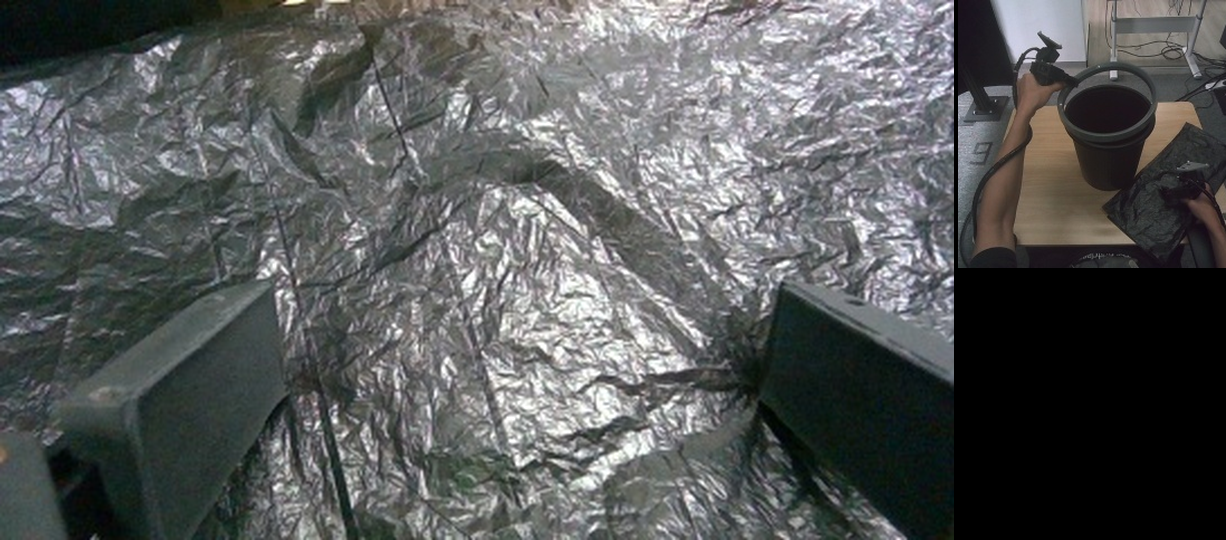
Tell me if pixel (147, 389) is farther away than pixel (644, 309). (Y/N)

N

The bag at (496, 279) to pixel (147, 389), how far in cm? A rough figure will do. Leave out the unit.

7

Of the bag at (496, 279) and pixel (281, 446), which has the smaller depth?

pixel (281, 446)

